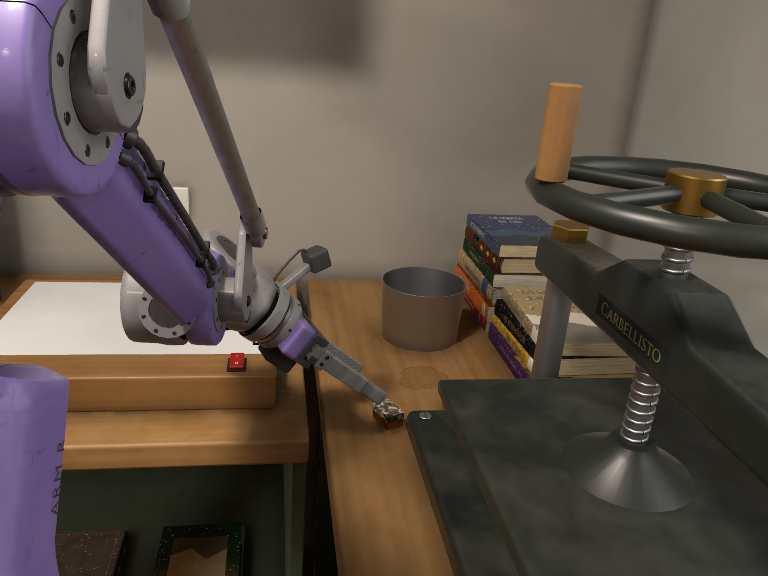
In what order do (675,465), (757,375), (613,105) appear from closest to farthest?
(757,375) → (675,465) → (613,105)

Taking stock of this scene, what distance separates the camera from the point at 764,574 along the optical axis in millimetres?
508

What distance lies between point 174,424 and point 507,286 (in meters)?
0.548

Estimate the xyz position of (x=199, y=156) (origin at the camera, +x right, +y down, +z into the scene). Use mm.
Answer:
(-333, -237, 1208)

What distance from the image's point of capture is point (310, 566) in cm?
159.6

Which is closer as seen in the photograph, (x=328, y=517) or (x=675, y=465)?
(x=675, y=465)

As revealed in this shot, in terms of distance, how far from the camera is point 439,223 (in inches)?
52.16

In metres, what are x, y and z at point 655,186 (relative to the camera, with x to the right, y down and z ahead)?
(0.220, -0.082, 0.542)

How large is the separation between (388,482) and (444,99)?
75.7cm

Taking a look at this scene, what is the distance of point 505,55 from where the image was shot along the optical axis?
1224 millimetres

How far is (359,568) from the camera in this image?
0.622 m

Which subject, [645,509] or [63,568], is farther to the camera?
[63,568]

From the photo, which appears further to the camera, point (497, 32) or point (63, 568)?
point (497, 32)

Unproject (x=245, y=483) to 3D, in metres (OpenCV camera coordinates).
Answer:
(-0.281, 0.397, 1.360)

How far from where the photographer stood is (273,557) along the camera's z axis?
1.178m

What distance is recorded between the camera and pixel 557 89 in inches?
18.67

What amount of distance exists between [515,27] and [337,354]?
734 millimetres

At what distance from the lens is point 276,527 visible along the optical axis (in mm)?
1248

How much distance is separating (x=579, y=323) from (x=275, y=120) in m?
0.641

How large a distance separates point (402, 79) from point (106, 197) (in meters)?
0.943

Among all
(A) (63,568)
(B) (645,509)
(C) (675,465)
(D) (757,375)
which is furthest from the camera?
(A) (63,568)

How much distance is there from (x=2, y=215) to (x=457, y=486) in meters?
0.966

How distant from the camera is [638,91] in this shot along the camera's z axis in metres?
1.279
